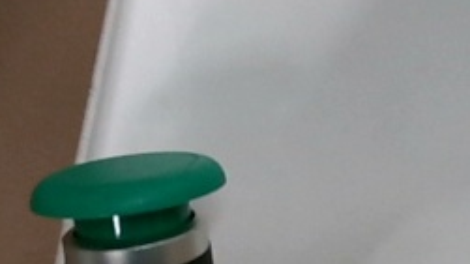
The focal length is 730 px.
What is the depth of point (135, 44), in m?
0.190
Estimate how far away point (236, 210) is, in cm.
19.4
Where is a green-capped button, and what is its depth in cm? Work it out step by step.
Location: (124, 201)
Edges: (41, 215), (224, 184)
Span in the image = √((224 - 41)² + (215 - 184)²) = 186 px
Physical span ≈ 3.5 cm
Distance from the camera = focal length · physical span / span in the image = 730 · 3.5 / 186 = 13.7 cm
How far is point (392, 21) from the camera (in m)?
0.190
